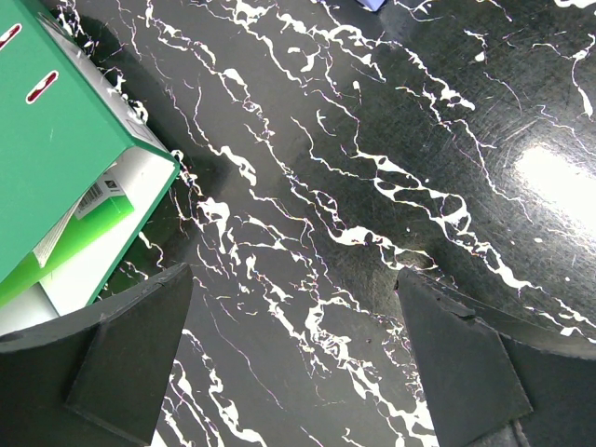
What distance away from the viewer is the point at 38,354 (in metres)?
0.062

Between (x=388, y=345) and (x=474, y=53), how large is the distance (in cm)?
22.6

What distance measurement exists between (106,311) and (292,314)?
242mm

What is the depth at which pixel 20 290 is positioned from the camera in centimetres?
37.2

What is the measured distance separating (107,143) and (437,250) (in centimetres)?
28.3

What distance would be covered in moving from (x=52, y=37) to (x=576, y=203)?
47.7 cm

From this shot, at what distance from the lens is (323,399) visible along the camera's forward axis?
0.314m

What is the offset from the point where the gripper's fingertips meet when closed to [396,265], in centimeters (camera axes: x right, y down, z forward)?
(7.8, 1.1, 13.4)

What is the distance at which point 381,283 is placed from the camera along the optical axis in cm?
28.9

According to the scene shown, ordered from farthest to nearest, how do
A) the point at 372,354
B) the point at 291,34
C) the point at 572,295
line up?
the point at 291,34 > the point at 372,354 > the point at 572,295

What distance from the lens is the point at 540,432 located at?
0.219 ft

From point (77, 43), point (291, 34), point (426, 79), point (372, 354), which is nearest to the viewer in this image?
point (426, 79)

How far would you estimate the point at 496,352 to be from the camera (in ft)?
0.253

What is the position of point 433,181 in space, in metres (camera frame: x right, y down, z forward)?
(0.100, -0.034, 0.270)

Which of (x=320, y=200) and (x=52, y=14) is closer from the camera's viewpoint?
(x=320, y=200)

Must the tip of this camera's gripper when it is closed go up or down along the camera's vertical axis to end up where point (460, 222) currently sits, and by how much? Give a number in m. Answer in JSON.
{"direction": "up", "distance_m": 0.023}

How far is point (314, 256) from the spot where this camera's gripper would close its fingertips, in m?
0.165

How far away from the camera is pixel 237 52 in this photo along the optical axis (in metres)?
0.340

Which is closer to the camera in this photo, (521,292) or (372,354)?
(521,292)

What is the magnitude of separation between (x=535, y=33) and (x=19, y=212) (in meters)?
0.435

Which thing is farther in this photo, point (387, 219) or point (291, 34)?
point (291, 34)

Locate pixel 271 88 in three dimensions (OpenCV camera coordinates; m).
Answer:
(-0.025, -0.125, 0.326)

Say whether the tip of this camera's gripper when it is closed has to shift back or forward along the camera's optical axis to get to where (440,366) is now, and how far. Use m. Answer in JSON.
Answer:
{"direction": "back", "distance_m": 0.042}

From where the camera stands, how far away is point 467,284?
10.31 inches

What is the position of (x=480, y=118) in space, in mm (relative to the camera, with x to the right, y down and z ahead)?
(128, -76, 255)

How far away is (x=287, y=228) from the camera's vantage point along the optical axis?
0.324 meters

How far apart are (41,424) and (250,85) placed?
317 millimetres
